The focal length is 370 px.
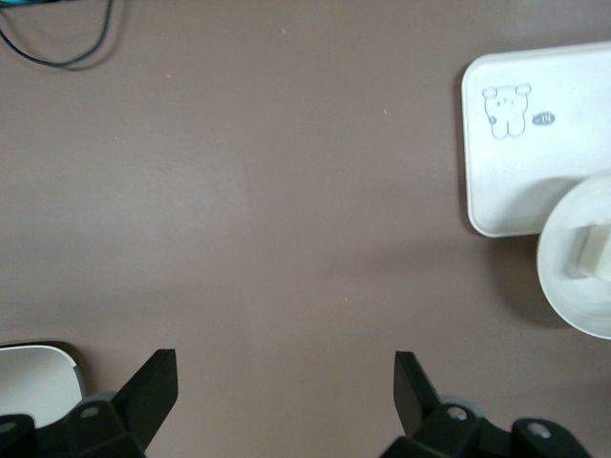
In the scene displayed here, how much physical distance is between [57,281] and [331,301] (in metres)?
0.37

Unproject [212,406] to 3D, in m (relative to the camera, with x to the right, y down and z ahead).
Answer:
(-0.134, 0.242, 0.512)

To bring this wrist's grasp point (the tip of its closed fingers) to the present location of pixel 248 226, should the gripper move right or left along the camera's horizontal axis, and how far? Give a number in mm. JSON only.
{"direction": "left", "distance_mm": 68}

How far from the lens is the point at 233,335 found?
0.50 m

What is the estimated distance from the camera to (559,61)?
450 mm

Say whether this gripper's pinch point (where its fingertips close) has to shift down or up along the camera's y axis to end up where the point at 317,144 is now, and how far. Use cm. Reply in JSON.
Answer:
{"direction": "up", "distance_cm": 17.5}

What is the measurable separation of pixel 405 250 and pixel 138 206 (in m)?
0.35

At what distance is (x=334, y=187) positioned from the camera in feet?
1.56

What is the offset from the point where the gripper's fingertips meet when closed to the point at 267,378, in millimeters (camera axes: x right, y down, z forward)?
(-45, 137, 342)

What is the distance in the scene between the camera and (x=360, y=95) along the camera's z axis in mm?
461

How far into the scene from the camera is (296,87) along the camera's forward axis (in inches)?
18.18

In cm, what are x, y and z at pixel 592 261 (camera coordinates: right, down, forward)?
(36.9, 3.7, 47.6)

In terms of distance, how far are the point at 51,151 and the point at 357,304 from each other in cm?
44.8

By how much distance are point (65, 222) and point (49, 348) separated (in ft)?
0.55

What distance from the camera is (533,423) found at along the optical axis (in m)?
0.10

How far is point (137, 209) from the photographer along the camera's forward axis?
483mm

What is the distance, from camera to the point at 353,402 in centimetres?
50.8

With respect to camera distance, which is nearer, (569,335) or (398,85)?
(398,85)

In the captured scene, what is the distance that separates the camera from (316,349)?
500 mm

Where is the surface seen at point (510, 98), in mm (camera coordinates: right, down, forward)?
(250, -167, 455)

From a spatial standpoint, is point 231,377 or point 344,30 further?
point 231,377

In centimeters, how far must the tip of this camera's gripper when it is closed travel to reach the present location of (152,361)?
5.7

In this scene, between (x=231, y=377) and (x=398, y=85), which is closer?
(x=398, y=85)

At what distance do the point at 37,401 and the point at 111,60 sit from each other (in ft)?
1.51

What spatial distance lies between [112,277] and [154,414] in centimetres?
42.0
